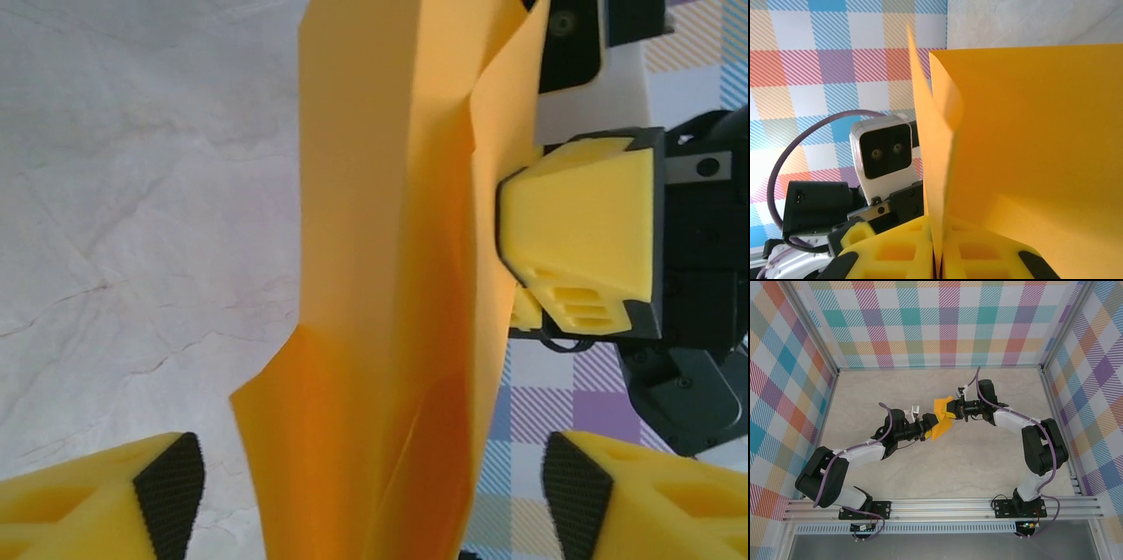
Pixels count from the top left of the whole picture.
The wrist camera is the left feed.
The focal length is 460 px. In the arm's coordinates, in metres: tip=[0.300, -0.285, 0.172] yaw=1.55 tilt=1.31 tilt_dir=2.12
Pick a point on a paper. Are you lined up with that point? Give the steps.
Paper: pixel (386, 290)
Going straight down, the gripper lands at: (371, 455)
Error right in the picture ~ -0.004 m
Error up in the picture ~ 0.033 m
Picture right, in the arm's axes = (cos(yaw), sin(yaw)) = (cos(1.55), sin(1.55)) = (0.021, 1.000)
Picture up, in the arm's axes = (-sin(yaw), cos(yaw)) = (-1.000, 0.021)
Move = error right * picture right + error up * picture up = -0.004 * (0.021, 1.000) + 0.033 * (-1.000, 0.021) = (-0.033, -0.003) m
Goal = tip + move = (0.300, -0.285) + (-0.033, -0.003) = (0.267, -0.288) m
Distance to move = sqrt((-0.033)**2 + (-0.003)**2) = 0.033 m
Lined up (within 0.02 m)? 0.033 >= 0.02, so no
